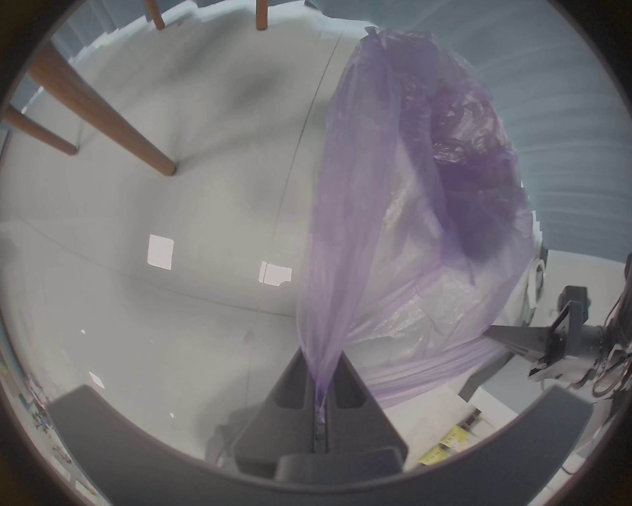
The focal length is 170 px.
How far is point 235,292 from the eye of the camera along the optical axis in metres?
0.300

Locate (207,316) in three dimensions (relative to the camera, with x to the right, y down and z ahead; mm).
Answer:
(-208, 120, 283)

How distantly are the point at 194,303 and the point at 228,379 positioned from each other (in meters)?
0.195

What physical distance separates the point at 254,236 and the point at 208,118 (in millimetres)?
253

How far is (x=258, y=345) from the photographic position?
1.006 ft

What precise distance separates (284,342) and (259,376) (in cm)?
11.4

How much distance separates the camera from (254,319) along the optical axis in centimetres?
30.7

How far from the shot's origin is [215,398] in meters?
0.305

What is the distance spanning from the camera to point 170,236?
0.257 meters

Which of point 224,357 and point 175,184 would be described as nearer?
point 175,184

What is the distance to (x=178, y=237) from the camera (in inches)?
10.29

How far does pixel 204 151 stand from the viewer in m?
0.247

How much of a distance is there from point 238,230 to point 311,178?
0.164 metres

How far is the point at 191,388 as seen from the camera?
0.290 metres

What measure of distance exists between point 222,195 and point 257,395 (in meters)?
0.441

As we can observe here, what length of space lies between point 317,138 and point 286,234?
19.5 cm

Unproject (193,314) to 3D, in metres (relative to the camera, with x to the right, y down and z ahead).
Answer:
(-0.236, 0.116, 0.273)

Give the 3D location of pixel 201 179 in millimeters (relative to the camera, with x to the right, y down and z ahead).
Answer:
(-207, -134, 256)

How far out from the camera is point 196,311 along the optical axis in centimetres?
27.6
